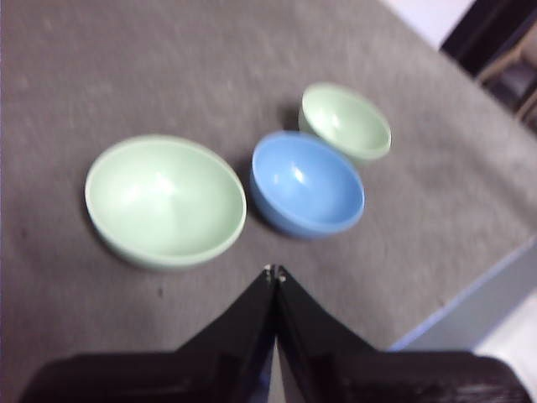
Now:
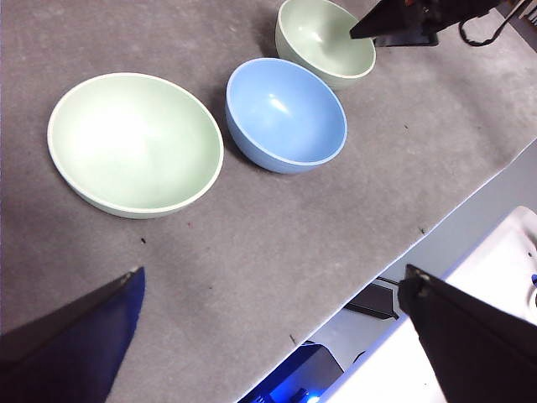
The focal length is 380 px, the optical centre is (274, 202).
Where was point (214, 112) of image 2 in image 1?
[237, 180]
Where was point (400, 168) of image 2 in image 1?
[417, 241]
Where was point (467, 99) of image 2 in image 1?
[481, 183]
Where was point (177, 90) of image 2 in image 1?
[206, 154]
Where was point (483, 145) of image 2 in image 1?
[500, 226]
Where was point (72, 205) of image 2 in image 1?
[97, 253]
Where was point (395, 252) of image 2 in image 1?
[413, 322]
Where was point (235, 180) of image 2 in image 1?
[254, 241]
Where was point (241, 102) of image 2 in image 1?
[263, 171]
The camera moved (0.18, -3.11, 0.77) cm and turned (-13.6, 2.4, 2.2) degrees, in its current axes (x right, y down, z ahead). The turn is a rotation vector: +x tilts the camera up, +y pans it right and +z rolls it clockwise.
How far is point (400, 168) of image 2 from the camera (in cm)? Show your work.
In image 1: (417, 241)
Lens distortion: small
With the camera's turn undone = (417, 241) rotated by (13.6, -2.4, -2.2) degrees = (399, 145)
Disparity in y = 145 − 168 = -23 px
Pixels from centre = 145 − 202 = -57 px
Depth = (focal length × move down − pixels from centre × move ahead) ÷ disparity = (380 × (-3.11) − (-57) × 0.77) ÷ (-23) = (-1181.8 − (-43.89)) ÷ (-23) = -1137.91 ÷ (-23) = 49.5 cm
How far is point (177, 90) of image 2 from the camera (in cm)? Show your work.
In image 1: (206, 154)
Lens distortion: small
With the camera's turn undone = (206, 154) rotated by (13.6, -2.4, -2.2) degrees = (181, 60)
Disparity in y = 60 − 90 = -30 px
Pixels from centre = 60 − 202 = -142 px
Depth = (focal length × move down − pixels from centre × move ahead) ÷ disparity = (380 × (-3.11) − (-142) × 0.77) ÷ (-30) = (-1181.8 − (-109.34)) ÷ (-30) = -1072.46 ÷ (-30) = 35.7 cm
